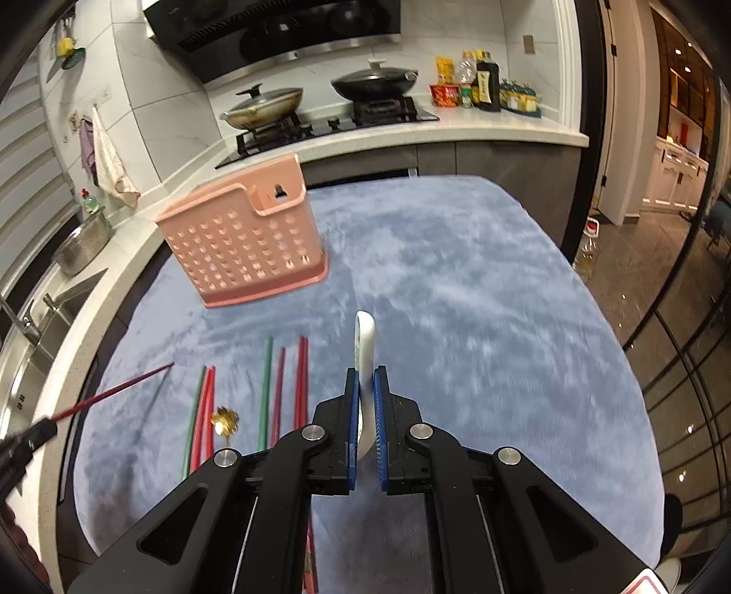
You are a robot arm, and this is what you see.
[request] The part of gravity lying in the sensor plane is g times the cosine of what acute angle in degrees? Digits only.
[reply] 45
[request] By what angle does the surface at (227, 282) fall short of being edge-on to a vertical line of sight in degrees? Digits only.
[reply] 3
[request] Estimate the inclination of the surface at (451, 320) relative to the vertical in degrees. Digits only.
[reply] 90
